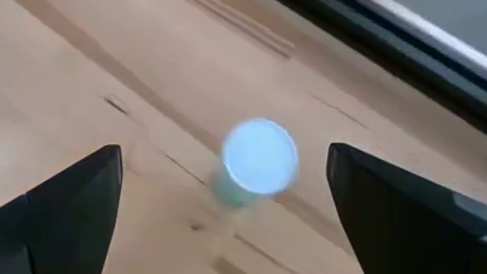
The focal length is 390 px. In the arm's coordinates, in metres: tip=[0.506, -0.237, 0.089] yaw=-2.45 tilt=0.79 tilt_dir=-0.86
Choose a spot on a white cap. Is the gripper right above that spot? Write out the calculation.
White cap: pixel (260, 160)
Going straight down, the gripper lands at: (218, 200)
Gap right in the picture ≈ 0.012 m
Gap up in the picture ≈ 0.005 m
Picture right, in the arm's axes = (cos(yaw), sin(yaw)) = (cos(-2.45), sin(-2.45)) = (-0.770, -0.638)
Picture up, in the arm's axes = (-sin(yaw), cos(yaw)) = (0.638, -0.770)
Move = gap right × picture right + gap up × picture up = 0.012 × (-0.770, -0.638) + 0.005 × (0.638, -0.770) = (-0.006, -0.012) m
Target = tip + move = (0.506, -0.237) + (-0.006, -0.012) = (0.500, -0.249) m
Length of the move = √((-0.006)² + (-0.012)²) = 0.013 m
Lined up (within 0.02 m)? 0.013 < 0.02, so yes
